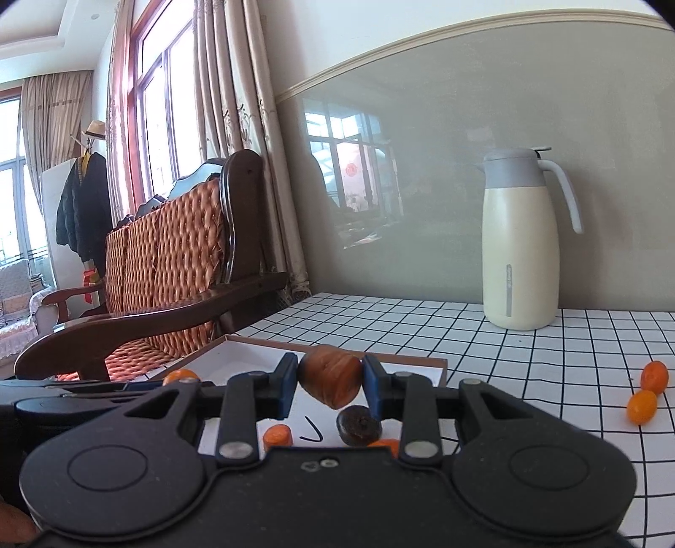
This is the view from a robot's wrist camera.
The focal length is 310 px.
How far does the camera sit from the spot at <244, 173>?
Its depth is about 752 mm.

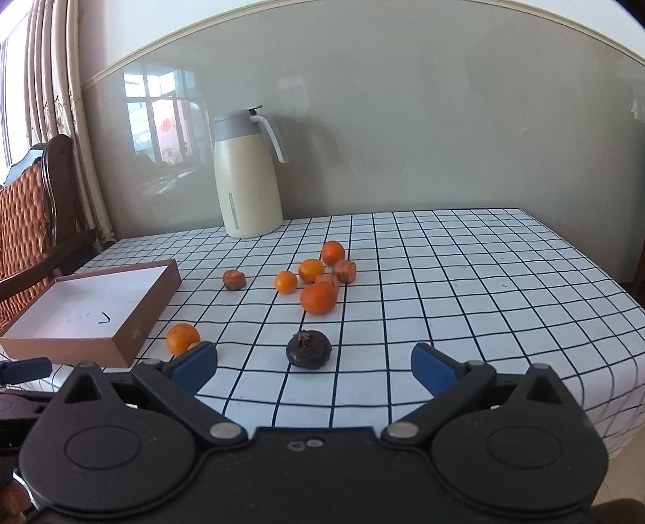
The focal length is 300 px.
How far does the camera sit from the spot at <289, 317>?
Its depth is about 364 mm.

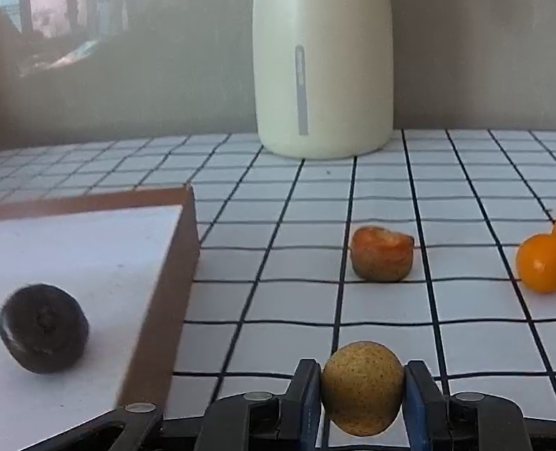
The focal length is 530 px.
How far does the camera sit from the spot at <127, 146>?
Its depth is about 597 mm.

